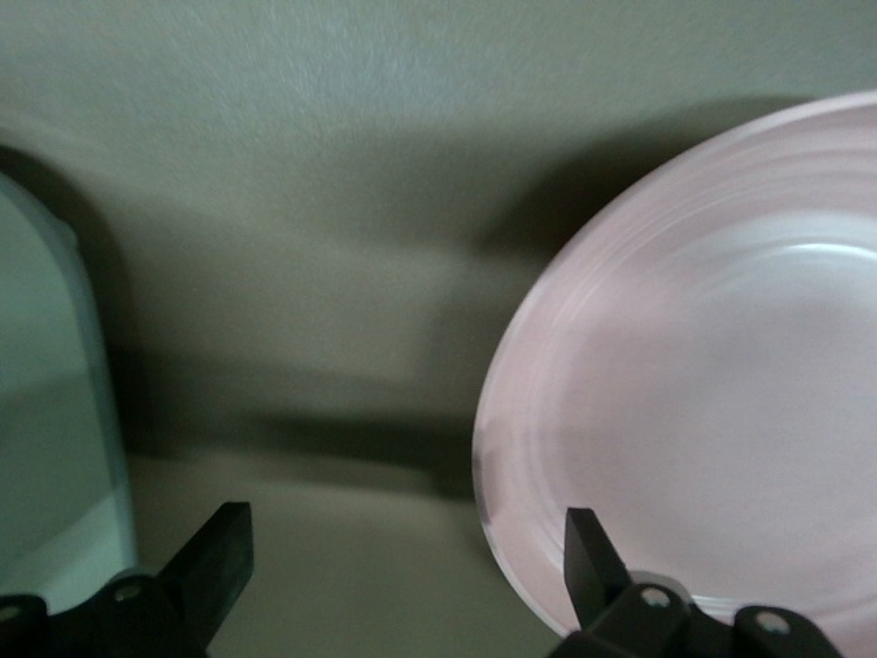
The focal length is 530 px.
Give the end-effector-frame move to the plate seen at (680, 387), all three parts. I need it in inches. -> 3.5 inches to the right / 1.7 inches up / 0.5 inches forward
